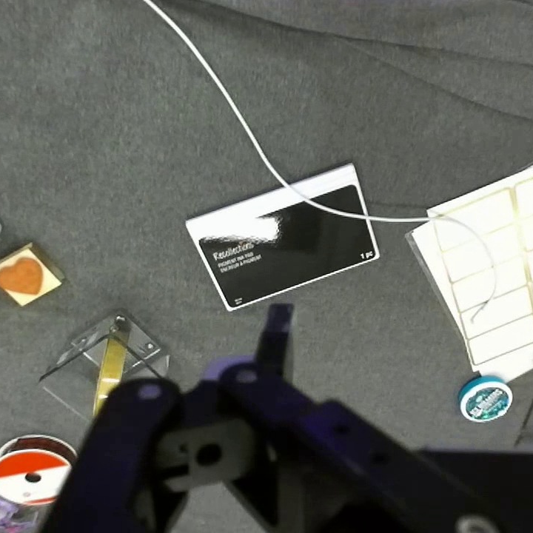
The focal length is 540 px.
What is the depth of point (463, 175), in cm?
63.6
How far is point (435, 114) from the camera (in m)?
0.594
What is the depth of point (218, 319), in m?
0.662
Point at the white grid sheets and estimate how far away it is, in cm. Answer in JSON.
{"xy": [523, 259], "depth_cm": 70.8}
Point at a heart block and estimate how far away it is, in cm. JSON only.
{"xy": [25, 275], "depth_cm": 57.3}
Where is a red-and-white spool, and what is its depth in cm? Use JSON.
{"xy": [32, 489], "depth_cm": 70.9}
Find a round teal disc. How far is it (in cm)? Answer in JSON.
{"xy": [485, 400], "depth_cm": 80.1}
